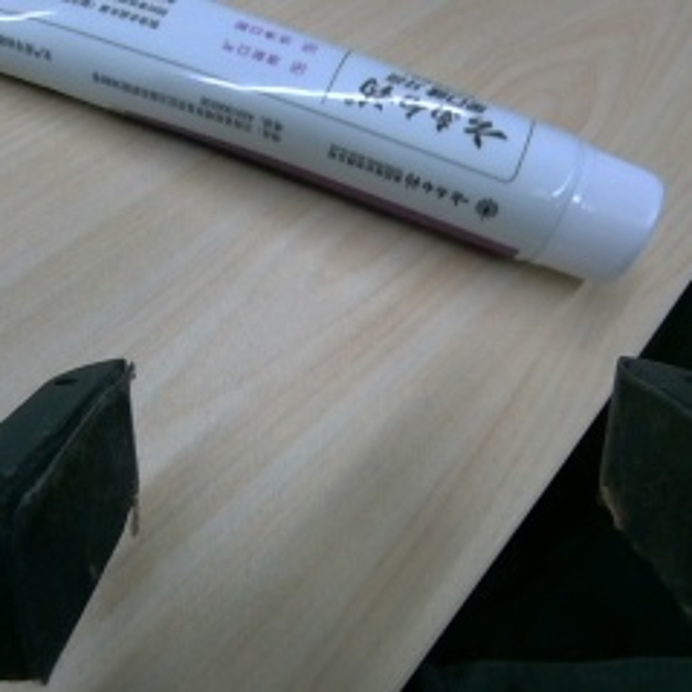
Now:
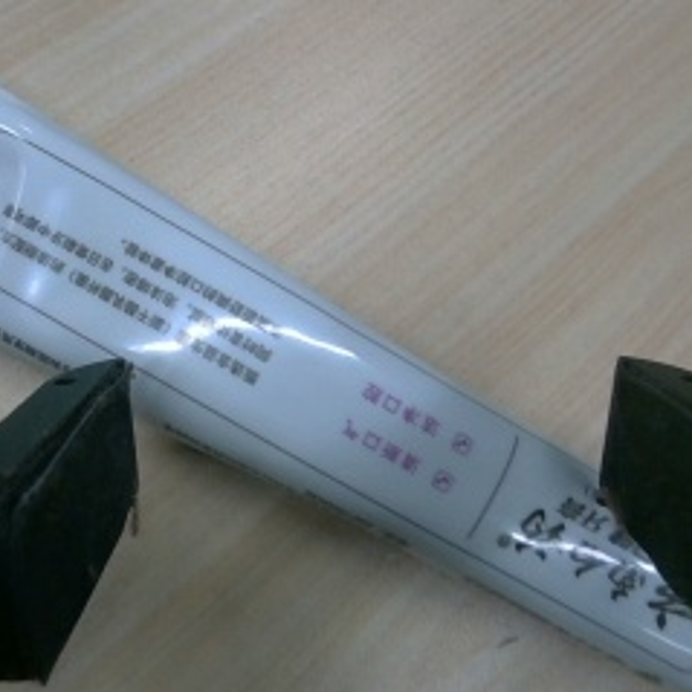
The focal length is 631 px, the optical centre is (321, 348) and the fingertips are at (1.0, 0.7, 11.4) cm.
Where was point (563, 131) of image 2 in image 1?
out of view
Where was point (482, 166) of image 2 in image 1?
out of view
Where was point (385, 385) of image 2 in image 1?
[250, 21]
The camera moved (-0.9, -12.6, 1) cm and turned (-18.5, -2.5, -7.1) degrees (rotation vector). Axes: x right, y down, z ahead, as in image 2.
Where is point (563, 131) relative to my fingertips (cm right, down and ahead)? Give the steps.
In image 1: out of view, so can't triangulate
Estimated depth ~ 14.6 cm
Right of the camera = (x - centre x) * depth / focal length = (563 - 321) * 14.6 / 631 = 5.6 cm
Down from the camera = (y - centre y) * depth / focal length = (131 - 348) * 14.6 / 631 = -5.0 cm
Offset = (right, down, depth) - fingertips = (5.6, -5.0, 14.6) - (1.0, 0.7, 11.4) = (4.6, -5.7, 3.2) cm
Would the fingertips close on that exact spot? no
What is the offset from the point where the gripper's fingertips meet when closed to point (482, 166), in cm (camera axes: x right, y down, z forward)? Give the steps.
In image 1: out of view, so can't triangulate
Estimated depth ~ 14.1 cm
Right of the camera = (x - centre x) * depth / focal length = (482 - 321) * 14.1 / 631 = 3.6 cm
Down from the camera = (y - centre y) * depth / focal length = (166 - 348) * 14.1 / 631 = -4.1 cm
Offset = (right, down, depth) - fingertips = (3.6, -4.1, 14.1) - (1.0, 0.7, 11.4) = (2.6, -4.8, 2.7) cm
Would the fingertips close on that exact spot? no
